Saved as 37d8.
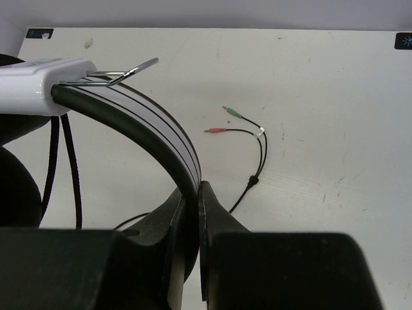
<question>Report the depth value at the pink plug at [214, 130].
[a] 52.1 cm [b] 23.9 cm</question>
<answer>[a]</answer>
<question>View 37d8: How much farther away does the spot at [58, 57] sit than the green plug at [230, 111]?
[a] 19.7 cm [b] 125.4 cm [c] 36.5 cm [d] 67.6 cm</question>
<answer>[a]</answer>
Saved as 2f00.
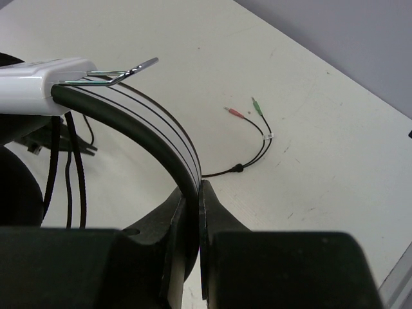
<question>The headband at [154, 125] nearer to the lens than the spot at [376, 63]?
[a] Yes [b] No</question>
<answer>[a]</answer>
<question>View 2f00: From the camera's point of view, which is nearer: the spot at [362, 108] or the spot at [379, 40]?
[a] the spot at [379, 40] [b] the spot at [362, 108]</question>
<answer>[a]</answer>
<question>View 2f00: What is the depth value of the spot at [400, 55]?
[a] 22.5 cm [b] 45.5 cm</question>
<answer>[b]</answer>
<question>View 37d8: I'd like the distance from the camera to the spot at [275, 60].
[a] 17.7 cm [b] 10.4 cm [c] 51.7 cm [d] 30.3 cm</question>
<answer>[c]</answer>
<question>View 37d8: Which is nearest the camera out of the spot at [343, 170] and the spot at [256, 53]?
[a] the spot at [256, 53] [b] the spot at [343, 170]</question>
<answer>[b]</answer>
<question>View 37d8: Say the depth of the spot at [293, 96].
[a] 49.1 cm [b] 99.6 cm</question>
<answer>[a]</answer>
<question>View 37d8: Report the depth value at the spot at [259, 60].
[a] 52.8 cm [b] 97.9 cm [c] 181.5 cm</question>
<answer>[a]</answer>
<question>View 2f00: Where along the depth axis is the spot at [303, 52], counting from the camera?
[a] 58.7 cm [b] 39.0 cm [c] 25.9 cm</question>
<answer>[a]</answer>
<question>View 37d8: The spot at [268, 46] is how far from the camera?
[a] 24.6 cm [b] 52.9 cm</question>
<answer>[b]</answer>
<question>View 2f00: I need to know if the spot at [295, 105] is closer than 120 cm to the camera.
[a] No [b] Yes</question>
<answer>[b]</answer>
